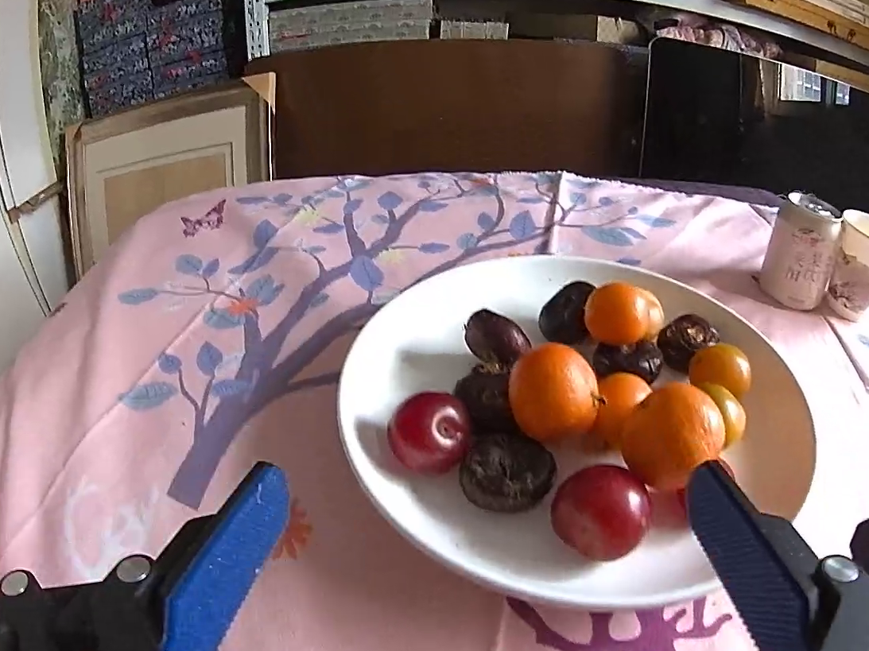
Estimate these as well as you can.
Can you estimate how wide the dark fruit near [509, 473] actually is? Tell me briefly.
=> roughly 4.1 cm
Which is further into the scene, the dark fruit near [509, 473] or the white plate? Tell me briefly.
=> Looks like the white plate.
